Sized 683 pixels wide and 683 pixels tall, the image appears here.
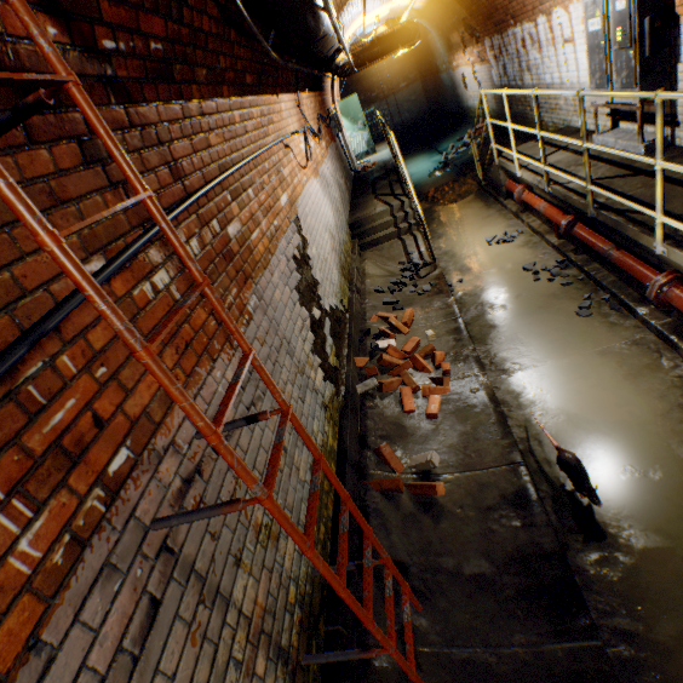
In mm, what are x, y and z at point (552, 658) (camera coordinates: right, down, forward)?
(1205, 1805, 2220)

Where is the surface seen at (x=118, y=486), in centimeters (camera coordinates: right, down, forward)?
(-75, 48, 130)

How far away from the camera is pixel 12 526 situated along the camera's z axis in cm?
98

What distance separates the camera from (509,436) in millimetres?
3515

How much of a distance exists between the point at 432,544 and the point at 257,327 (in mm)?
2048

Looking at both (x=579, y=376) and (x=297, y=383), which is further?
(x=579, y=376)

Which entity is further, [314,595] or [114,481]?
[314,595]

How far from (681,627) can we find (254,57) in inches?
210

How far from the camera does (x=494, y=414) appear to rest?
3.77 metres

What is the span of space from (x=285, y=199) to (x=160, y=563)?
145 inches

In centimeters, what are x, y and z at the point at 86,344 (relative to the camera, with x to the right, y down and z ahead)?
(-87, 1, 132)

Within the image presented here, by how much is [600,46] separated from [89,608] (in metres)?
7.45

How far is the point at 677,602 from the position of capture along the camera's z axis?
2.30m

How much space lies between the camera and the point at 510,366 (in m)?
4.38

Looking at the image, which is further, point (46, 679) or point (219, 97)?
point (219, 97)

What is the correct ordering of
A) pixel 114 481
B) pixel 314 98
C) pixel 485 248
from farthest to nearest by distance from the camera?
pixel 314 98
pixel 485 248
pixel 114 481

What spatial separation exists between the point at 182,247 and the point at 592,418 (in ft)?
12.0

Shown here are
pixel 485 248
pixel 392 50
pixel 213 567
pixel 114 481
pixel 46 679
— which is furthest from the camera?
pixel 392 50

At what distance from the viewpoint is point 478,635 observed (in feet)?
7.87

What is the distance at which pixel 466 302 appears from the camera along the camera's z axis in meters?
5.80

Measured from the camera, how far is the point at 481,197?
9135mm

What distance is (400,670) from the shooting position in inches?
88.7

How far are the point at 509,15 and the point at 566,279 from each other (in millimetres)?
6650
